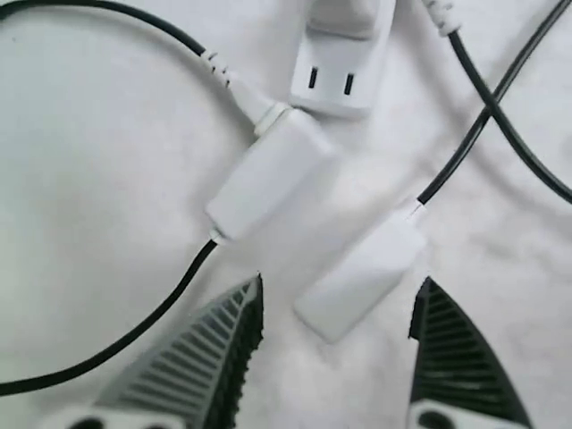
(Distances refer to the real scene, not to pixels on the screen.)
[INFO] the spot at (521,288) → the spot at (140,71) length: 6.7 inches.
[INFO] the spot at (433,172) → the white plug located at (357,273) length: 1.9 inches.
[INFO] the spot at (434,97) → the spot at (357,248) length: 2.4 inches.
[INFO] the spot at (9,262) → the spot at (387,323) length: 7.0 inches.
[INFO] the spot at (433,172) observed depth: 5.9 inches.
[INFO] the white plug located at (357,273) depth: 5.5 inches.
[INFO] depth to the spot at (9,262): 7.6 inches.
